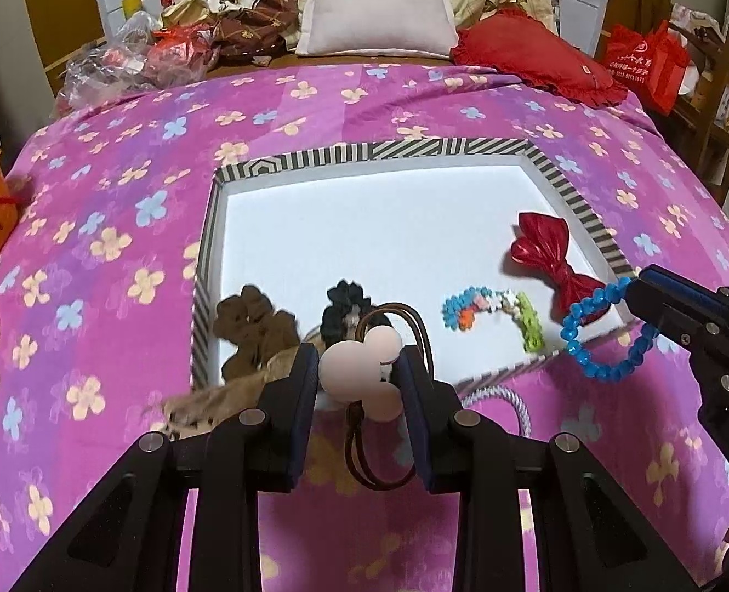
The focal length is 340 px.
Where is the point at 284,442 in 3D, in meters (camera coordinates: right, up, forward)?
(-0.018, -0.034, 0.072)

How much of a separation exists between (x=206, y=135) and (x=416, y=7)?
2.152 ft

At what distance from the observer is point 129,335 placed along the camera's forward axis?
0.220 metres

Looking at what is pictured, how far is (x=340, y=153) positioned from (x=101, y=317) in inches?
10.46

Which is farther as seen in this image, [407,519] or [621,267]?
[621,267]

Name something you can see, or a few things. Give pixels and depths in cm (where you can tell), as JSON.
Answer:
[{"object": "black scrunchie", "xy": [342, 301], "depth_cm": 19.6}, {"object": "multicoloured bead bracelet", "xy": [493, 307]}, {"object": "pink mouse-shaped hair tie", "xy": [362, 373]}, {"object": "red bag", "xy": [641, 63]}, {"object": "blue bead bracelet", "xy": [605, 334]}, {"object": "red bow", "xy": [548, 255], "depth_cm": 24.1}]

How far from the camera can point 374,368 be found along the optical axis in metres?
0.123

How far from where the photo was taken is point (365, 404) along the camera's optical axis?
0.396 feet

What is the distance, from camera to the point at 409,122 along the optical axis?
1.280ft

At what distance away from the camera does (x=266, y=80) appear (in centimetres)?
48.2

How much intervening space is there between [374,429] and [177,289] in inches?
7.34

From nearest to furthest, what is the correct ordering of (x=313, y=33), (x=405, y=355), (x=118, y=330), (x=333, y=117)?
(x=405, y=355)
(x=118, y=330)
(x=333, y=117)
(x=313, y=33)

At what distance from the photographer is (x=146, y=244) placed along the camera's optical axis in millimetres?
272

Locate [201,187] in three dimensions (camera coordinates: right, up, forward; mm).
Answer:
(-171, 112, 313)

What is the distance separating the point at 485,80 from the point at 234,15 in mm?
619

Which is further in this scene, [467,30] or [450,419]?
[467,30]

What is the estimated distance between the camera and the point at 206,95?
0.463m

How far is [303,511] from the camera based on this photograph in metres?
0.164
